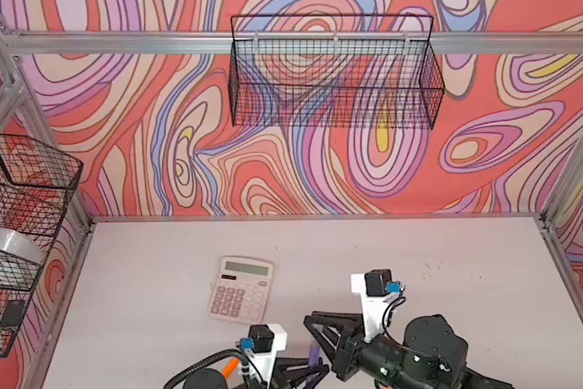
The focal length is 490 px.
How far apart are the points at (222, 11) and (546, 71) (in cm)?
66.6
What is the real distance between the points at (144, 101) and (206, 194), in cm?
27.2
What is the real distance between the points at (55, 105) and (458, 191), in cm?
95.5
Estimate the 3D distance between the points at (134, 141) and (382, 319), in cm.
75.3
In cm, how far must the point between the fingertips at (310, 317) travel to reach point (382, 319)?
11.2
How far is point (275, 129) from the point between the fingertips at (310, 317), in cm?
54.4
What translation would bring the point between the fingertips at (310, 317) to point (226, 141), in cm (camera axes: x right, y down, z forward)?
-17.9, -35.7, 39.8
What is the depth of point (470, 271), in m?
1.135
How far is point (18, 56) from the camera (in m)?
0.924
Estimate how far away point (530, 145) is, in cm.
114.4
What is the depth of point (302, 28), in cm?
93.7
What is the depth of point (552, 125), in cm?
109.7
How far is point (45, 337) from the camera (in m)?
1.063
